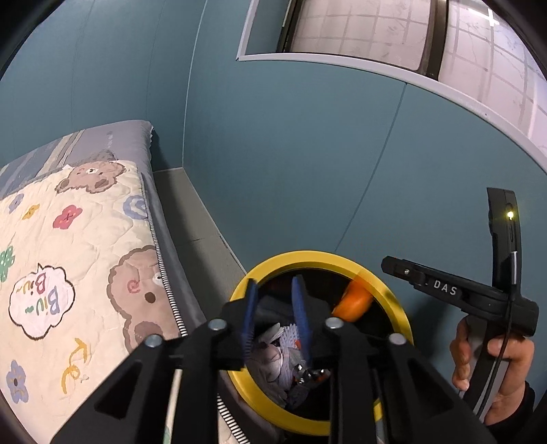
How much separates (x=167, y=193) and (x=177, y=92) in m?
0.76

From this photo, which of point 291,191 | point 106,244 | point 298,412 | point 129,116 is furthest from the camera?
point 129,116

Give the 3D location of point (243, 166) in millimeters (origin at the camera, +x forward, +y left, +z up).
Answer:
(750, 110, 244)

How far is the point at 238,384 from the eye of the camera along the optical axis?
0.17 meters

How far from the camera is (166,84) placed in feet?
3.49

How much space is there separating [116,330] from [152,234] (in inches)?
7.87

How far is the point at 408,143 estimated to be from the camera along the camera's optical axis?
279mm

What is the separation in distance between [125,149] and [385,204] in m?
0.91

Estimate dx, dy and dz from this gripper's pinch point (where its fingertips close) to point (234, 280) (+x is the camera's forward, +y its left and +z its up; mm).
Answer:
(782, 174, -180)

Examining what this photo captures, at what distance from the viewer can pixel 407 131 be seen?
0.27 metres

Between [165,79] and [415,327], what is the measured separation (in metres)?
1.79

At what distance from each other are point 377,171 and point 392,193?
0.05m

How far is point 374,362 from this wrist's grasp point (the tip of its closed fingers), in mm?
78

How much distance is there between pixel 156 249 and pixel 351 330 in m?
0.34

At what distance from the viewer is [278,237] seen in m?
0.67

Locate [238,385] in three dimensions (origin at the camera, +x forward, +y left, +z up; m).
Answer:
(0.166, 0.034, -0.151)

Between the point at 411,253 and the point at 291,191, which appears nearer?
the point at 411,253

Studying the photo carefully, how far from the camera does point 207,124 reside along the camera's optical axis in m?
0.98

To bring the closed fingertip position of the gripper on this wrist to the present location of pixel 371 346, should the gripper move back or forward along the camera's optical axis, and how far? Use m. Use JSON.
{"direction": "back", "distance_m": 0.060}

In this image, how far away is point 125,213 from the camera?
1.132 feet

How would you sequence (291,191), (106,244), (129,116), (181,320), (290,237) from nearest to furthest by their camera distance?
(181,320)
(106,244)
(291,191)
(290,237)
(129,116)

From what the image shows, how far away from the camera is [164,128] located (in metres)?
1.29

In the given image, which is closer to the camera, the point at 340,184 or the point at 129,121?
the point at 340,184

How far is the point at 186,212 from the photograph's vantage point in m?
1.19

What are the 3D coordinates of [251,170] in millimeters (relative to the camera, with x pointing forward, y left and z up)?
(712, 78, 216)

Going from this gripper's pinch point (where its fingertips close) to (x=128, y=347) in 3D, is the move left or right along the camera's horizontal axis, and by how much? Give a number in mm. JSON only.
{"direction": "left", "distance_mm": 172}

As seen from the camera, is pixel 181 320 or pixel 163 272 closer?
pixel 181 320
